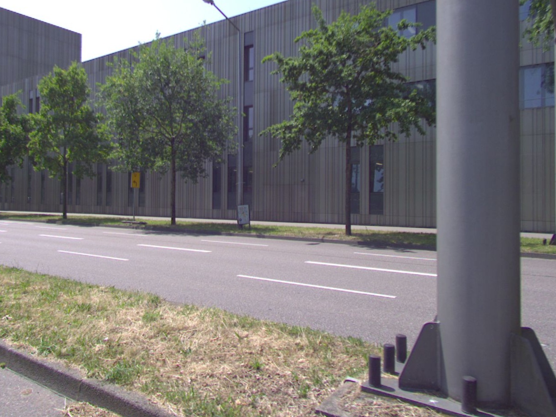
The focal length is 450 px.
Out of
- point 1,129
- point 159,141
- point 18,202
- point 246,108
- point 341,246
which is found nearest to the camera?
point 341,246

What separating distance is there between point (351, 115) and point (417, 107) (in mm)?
2630

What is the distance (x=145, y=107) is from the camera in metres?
23.0

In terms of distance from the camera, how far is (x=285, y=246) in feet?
50.8

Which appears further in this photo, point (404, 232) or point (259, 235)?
point (404, 232)

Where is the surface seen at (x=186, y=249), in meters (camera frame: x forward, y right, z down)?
(13.15, -2.68, 1.19)

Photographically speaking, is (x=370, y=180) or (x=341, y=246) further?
(x=370, y=180)

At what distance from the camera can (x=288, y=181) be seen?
28.0m

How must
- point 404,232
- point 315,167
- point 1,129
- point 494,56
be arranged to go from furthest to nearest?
point 1,129, point 315,167, point 404,232, point 494,56

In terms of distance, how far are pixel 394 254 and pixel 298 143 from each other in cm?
878

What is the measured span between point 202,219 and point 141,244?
1690cm

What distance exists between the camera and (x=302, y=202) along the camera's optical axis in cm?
2745

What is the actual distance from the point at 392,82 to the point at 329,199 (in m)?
10.2

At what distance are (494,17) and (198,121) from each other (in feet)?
65.1

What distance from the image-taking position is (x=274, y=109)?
2839 centimetres

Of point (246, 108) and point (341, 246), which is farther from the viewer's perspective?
point (246, 108)

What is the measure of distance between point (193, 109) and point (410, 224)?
12.5 metres

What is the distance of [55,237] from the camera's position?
56.4ft

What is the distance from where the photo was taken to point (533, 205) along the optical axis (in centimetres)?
2152

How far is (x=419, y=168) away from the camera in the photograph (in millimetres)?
23950

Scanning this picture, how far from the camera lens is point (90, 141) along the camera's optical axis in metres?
28.5

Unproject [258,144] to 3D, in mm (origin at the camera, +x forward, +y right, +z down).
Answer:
(29016, -1243, -3995)

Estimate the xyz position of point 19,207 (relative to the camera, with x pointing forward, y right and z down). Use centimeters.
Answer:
(4509, -2733, -5)
